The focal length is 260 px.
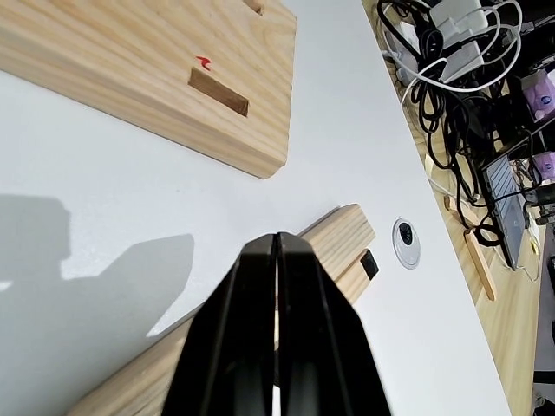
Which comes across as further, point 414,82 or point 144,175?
point 414,82

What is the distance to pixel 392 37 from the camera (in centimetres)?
39.2

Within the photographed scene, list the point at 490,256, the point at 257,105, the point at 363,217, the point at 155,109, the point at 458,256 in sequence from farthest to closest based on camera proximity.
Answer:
1. the point at 490,256
2. the point at 458,256
3. the point at 363,217
4. the point at 257,105
5. the point at 155,109

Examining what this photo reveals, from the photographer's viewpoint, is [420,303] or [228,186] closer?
[228,186]

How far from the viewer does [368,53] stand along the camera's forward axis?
338 millimetres

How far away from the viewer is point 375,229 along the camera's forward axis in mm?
271

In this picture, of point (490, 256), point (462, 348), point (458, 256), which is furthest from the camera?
point (490, 256)

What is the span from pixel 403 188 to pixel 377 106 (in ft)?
0.349

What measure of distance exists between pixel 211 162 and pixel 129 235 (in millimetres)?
66

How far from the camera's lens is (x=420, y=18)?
424mm

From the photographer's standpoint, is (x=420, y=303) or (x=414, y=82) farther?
(x=414, y=82)

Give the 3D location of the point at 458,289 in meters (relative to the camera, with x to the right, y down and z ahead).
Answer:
(0.253, 0.092, 0.368)

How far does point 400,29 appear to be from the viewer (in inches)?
15.46

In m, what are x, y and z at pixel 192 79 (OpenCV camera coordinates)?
(-0.046, -0.079, 0.144)

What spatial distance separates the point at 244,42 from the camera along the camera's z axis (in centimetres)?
17.0

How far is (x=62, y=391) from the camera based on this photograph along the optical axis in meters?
0.106

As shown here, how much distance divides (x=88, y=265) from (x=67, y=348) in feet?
0.115

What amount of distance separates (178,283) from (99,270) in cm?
3.7

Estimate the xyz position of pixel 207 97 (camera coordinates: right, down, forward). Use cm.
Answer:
(-3.9, -7.0, 14.6)

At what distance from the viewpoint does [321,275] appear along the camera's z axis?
2.93 inches

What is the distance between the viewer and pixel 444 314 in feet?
1.074

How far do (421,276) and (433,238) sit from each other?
0.068 metres

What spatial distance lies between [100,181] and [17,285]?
54mm
